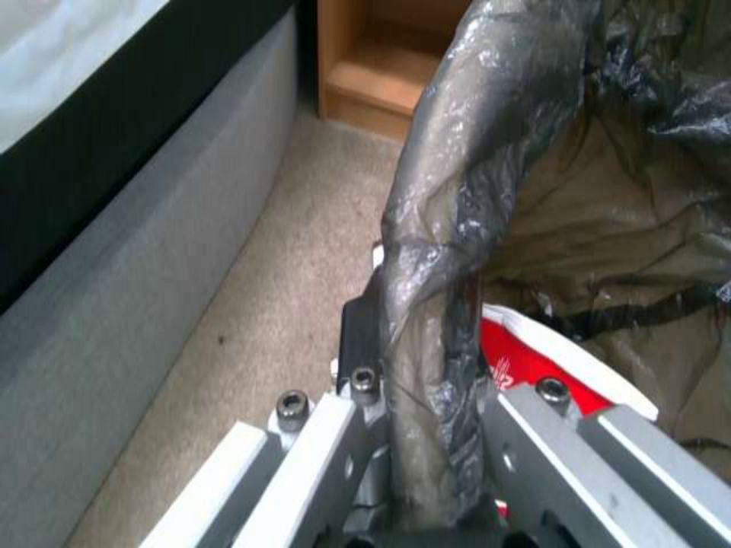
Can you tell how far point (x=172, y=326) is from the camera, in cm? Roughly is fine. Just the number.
45
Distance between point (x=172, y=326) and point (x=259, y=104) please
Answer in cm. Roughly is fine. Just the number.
26
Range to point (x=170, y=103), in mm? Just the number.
379
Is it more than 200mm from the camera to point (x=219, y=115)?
Yes
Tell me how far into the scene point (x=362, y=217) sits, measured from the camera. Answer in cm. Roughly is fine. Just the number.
64
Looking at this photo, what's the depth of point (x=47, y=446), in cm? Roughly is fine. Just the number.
32
